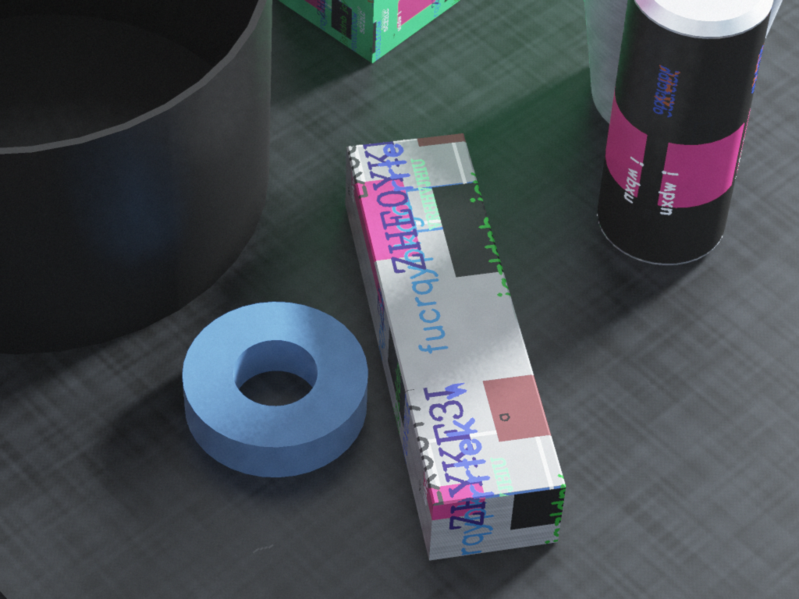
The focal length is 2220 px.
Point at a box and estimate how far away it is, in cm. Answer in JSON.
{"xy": [452, 349], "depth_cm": 82.7}
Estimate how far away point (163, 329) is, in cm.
87.6
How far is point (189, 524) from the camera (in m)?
0.816
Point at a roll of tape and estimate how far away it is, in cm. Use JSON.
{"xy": [278, 428], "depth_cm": 82.2}
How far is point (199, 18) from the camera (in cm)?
95.3
